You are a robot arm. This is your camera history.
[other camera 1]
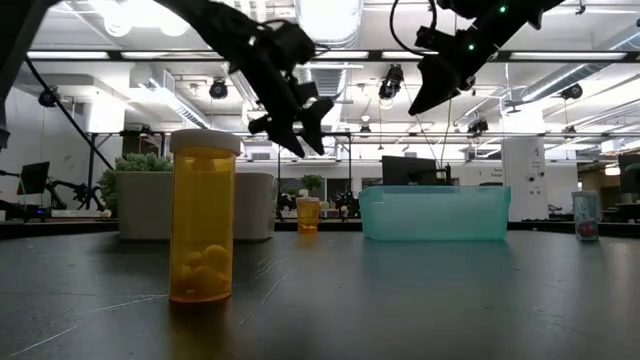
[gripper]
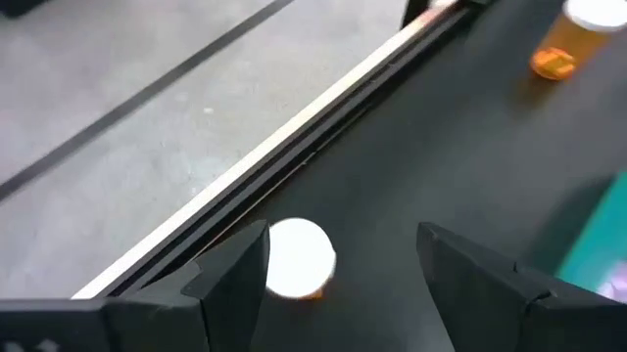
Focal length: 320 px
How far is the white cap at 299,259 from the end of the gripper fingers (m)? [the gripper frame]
0.084
